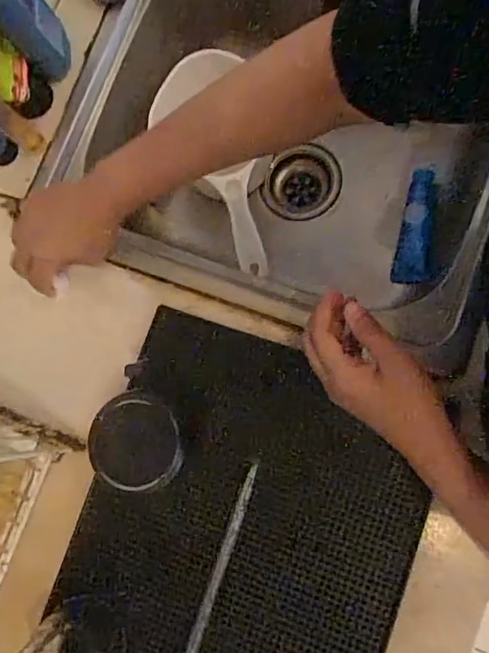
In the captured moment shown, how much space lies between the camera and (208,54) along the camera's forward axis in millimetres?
595

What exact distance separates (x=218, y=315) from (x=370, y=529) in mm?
237

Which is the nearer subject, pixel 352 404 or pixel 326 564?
pixel 352 404

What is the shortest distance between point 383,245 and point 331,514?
356mm

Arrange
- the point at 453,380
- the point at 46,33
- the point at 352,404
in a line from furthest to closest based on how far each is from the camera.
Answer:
the point at 46,33 → the point at 453,380 → the point at 352,404

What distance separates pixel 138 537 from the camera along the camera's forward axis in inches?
18.95

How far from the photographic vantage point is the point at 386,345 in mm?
376

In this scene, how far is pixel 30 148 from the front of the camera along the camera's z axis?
1.818 feet

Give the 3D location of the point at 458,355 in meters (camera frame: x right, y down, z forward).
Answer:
(0.186, 0.025, 0.454)

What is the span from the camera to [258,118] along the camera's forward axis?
0.40 meters

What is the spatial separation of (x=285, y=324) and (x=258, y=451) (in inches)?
4.70

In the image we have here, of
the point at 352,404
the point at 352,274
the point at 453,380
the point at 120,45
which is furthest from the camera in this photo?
the point at 352,274

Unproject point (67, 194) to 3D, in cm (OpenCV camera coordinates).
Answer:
(-16.0, -11.9, 47.5)

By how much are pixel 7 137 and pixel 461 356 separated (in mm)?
489

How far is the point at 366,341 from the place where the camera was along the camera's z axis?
380 millimetres

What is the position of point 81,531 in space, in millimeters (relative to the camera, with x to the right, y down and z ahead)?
(-150, 188, 481)

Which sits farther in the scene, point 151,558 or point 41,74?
point 41,74

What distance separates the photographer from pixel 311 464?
1.537 ft

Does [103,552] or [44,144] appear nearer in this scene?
[103,552]

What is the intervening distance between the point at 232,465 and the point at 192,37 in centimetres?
51.7

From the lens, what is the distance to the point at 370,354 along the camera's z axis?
37.6 cm

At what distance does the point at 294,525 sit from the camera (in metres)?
0.47

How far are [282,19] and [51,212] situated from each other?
1.228 feet
